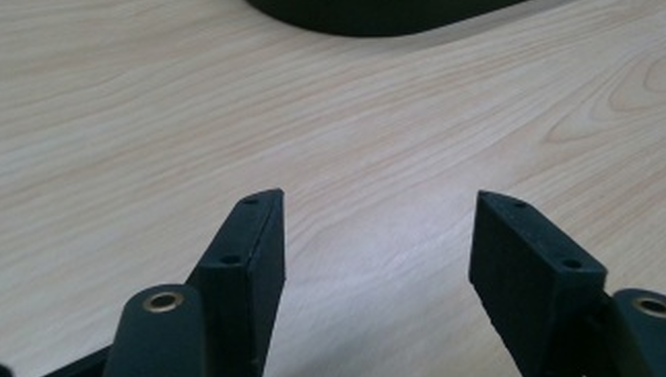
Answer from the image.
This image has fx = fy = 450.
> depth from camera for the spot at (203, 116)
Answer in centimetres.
19.0
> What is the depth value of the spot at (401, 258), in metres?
0.149
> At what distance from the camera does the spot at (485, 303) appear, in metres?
0.094
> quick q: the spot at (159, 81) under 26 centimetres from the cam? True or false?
true
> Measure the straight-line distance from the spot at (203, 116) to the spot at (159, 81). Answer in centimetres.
3.3
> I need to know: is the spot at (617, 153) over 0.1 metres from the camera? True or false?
true
